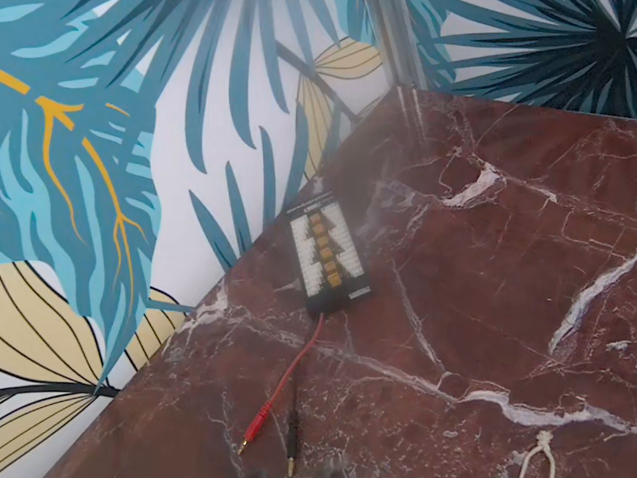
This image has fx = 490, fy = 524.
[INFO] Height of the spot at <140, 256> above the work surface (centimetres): 8.2
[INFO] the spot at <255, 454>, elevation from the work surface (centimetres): 0.0
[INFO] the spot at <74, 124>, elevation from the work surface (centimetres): 22.1
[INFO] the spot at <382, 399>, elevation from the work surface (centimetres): 0.0
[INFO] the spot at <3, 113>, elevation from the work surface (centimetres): 26.3
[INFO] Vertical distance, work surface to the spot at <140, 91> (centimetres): 20.5
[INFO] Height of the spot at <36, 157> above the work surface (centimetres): 22.1
